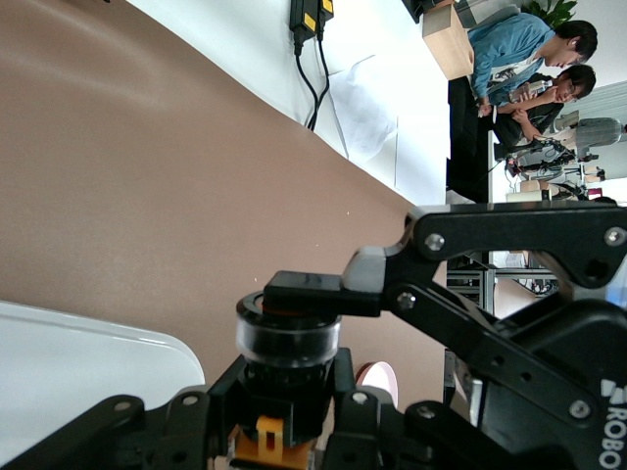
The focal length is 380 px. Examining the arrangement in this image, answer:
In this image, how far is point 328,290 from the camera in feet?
0.420

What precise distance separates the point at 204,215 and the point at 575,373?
45.9 cm

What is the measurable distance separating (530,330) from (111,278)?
408 mm

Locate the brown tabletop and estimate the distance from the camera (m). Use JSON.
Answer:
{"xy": [147, 176], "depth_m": 0.445}

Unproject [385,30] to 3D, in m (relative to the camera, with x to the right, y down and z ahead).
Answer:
(0.182, -0.552, 0.998)

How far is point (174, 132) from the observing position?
0.477 m

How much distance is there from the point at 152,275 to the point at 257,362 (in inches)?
14.55

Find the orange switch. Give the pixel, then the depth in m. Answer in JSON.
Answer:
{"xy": [287, 343], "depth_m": 0.117}

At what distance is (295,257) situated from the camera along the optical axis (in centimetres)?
65.0

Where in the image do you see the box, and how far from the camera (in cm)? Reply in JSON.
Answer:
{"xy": [78, 372], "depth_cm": 24.8}

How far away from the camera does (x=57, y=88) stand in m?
0.374

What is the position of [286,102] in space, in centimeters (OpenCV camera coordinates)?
(-5.2, -23.9, 66.0)

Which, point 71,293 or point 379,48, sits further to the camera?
point 379,48

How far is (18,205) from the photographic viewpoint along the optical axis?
13.65 inches

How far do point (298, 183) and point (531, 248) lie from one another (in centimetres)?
56.0

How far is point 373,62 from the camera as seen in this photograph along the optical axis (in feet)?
3.041

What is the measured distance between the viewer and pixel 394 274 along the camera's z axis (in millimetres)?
129

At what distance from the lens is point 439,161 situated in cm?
124.2

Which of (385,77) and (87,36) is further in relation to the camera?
(385,77)
